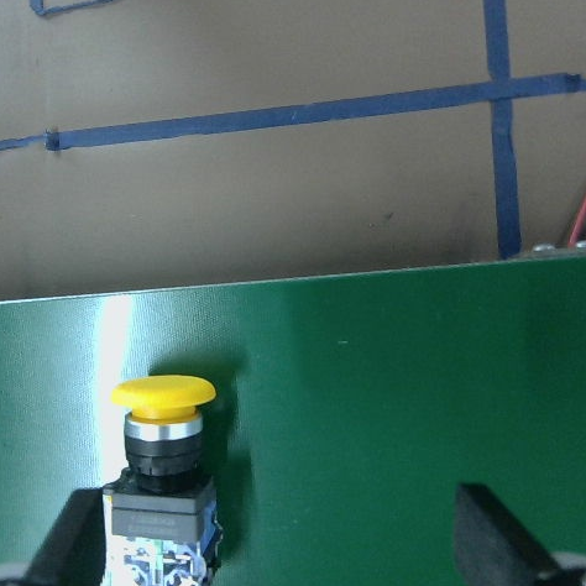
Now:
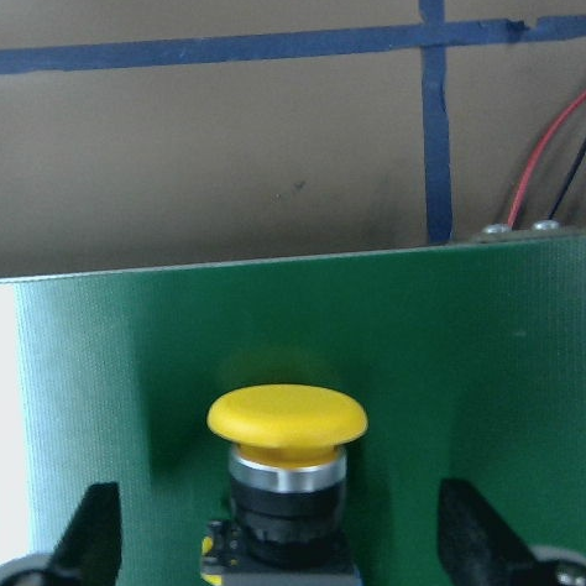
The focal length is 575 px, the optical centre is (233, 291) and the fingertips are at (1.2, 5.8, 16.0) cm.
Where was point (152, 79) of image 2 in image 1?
[270, 137]
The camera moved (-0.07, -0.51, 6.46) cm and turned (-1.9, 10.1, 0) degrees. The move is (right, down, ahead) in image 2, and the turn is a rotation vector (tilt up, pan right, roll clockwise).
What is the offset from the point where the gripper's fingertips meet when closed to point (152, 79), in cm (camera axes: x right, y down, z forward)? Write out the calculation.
Match in image 1: (270, 137)
Lens distortion: small
Corrected for the turn = (270, 137) rotated by (1.9, -10.1, 0) degrees = (168, 116)
Shift in y = 116 − 79 = 37 px
Pixels from centre = 116 − 291 = -175 px
Depth = (focal length × move down − pixels from centre × move ahead) ÷ shift = (575 × (-0.51) − (-175) × 6.46) ÷ 37 = (-293.25 − (-1130.5)) ÷ 37 = 837.25 ÷ 37 = 22.6 cm
Right of the camera = (x − centre x) × depth ÷ focal length = (152 − 233) × 22.6 ÷ 575 = -3.2 cm
Down from the camera = (y − centre y) × depth ÷ focal length = (79 − 291) × 22.6 ÷ 575 = -8.3 cm
From the fingertips = (right, down, depth) − fingertips = (-3.2, -8.3, 22.6) − (1.2, 5.8, 16.0) = (-4.4, -14.1, 6.6) cm
Between the fingers? no
